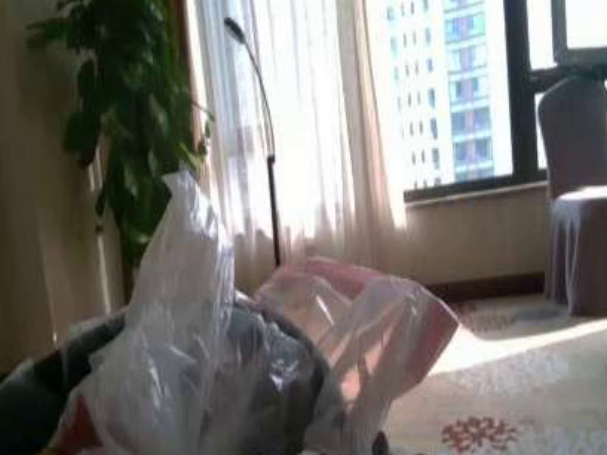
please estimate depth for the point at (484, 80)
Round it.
around 299 cm

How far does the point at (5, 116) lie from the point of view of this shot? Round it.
around 249 cm

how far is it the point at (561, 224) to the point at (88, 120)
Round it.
around 244 cm

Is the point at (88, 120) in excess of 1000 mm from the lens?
yes

